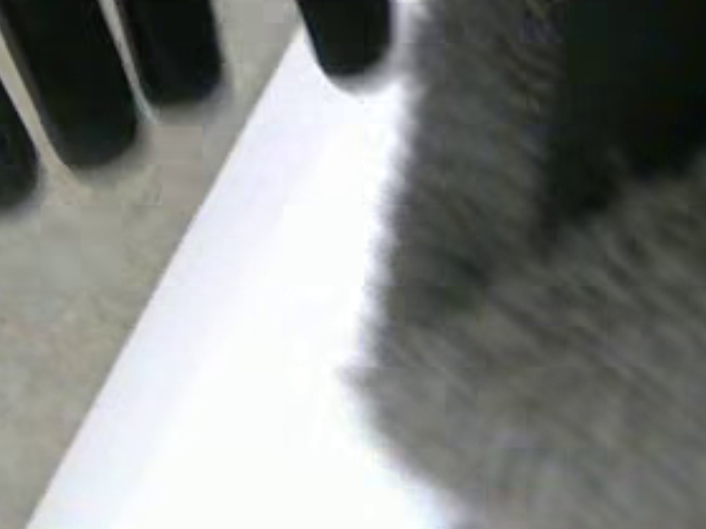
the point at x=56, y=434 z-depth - 554 mm
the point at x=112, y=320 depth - 551 mm
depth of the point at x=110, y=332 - 552 mm
